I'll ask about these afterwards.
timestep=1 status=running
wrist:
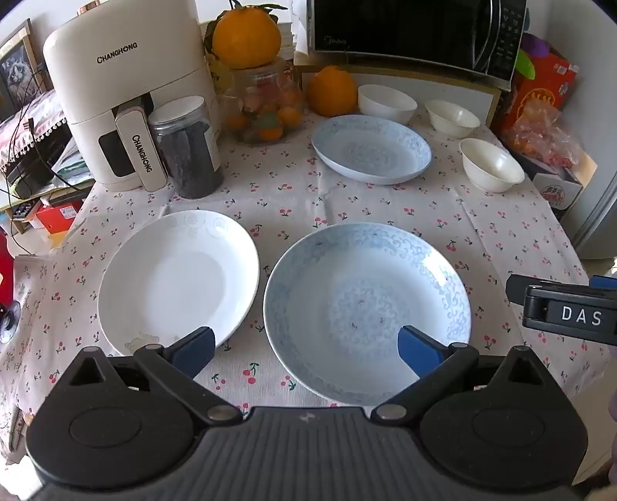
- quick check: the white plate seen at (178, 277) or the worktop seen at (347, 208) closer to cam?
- the white plate
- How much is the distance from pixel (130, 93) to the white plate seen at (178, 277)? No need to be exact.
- 239 millimetres
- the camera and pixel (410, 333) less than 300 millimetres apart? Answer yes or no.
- yes
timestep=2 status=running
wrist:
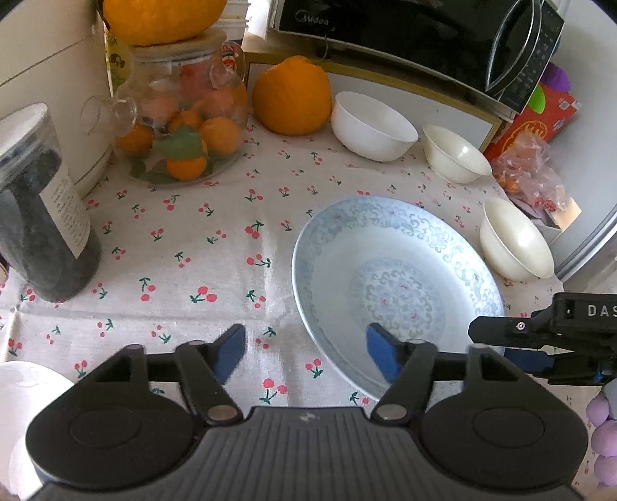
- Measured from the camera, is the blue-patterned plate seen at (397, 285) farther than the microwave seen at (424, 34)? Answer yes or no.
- no
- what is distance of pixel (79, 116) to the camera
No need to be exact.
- 137 millimetres
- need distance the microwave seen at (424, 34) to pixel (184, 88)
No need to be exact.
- 308 millimetres
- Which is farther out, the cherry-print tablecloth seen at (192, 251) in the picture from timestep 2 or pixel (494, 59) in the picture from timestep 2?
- pixel (494, 59) in the picture from timestep 2
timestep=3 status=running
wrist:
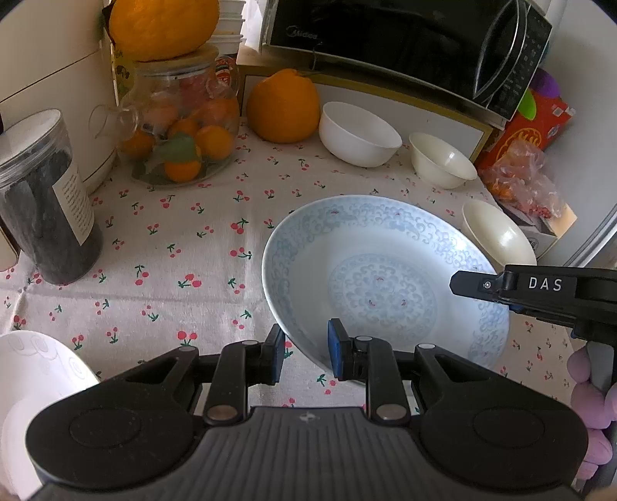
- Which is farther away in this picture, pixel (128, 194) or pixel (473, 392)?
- pixel (128, 194)
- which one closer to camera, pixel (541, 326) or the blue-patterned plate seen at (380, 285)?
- the blue-patterned plate seen at (380, 285)
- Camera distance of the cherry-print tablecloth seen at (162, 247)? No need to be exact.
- 211 millimetres
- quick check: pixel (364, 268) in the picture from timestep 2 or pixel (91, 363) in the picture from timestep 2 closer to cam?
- pixel (91, 363) in the picture from timestep 2
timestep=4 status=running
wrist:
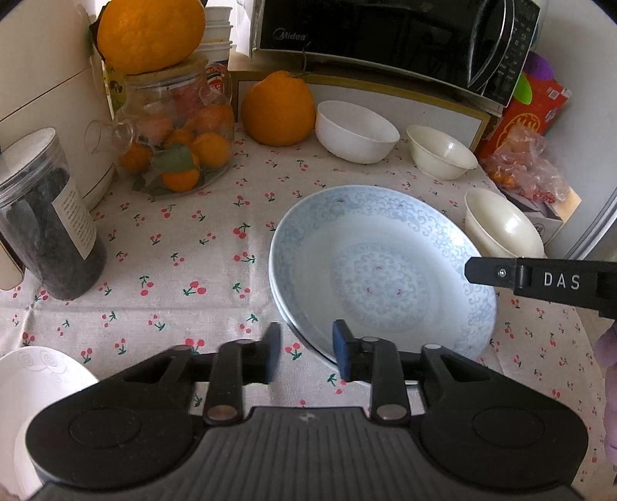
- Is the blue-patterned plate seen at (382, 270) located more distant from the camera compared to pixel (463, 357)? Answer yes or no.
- yes
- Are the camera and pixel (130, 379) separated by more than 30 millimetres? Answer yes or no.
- yes
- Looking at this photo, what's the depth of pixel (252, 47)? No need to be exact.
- 285 millimetres
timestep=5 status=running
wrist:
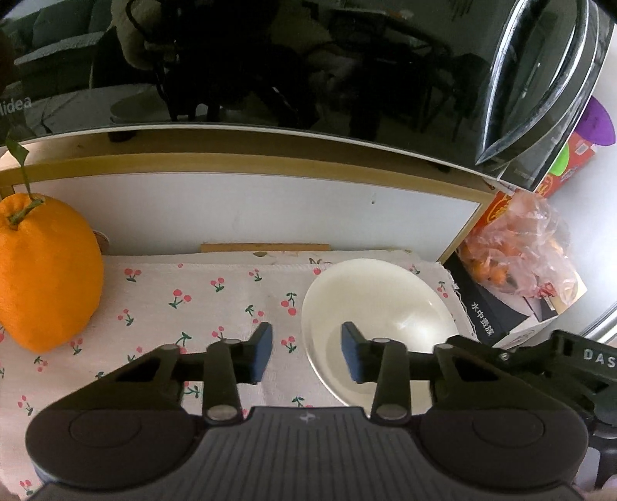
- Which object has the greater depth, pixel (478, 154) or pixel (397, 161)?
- pixel (397, 161)
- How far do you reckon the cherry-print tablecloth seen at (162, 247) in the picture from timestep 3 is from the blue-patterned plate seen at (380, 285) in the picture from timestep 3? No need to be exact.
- 174 millimetres
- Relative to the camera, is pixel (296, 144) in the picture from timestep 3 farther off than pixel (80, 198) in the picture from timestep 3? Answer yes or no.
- yes
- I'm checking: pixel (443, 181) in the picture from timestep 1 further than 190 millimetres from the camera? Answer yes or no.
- yes
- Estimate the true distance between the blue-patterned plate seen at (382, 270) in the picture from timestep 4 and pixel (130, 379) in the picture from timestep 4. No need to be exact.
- 197 millimetres
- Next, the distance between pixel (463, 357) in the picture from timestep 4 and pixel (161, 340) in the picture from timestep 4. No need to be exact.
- 176 millimetres
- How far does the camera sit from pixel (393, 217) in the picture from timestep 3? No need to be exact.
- 229 millimetres
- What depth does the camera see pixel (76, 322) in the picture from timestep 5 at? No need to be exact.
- 128 millimetres
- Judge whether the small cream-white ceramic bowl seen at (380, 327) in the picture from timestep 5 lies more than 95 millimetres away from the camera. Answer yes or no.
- yes
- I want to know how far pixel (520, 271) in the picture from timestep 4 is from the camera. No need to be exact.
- 109 millimetres
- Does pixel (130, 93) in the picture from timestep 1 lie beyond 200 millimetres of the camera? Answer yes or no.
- yes
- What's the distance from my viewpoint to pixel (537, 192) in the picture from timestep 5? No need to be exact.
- 385 millimetres
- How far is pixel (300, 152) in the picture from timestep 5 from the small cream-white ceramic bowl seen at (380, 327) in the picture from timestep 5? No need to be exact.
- 143 millimetres
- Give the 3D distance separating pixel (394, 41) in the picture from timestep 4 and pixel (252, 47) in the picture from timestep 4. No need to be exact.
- 191 millimetres
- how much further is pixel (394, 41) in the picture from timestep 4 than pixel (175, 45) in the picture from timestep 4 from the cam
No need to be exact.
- 135 millimetres
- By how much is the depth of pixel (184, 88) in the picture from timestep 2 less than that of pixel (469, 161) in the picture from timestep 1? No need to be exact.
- 154 millimetres
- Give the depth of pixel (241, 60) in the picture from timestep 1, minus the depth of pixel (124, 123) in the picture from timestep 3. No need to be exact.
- 120 millimetres
